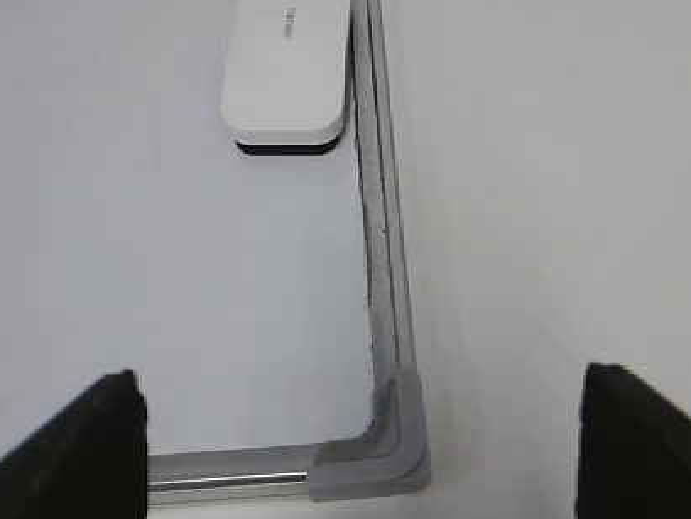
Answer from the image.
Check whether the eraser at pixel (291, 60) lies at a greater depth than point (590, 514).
yes
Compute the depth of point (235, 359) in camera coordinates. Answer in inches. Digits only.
14.3
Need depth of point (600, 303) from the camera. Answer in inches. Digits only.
14.6
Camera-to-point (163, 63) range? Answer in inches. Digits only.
18.8
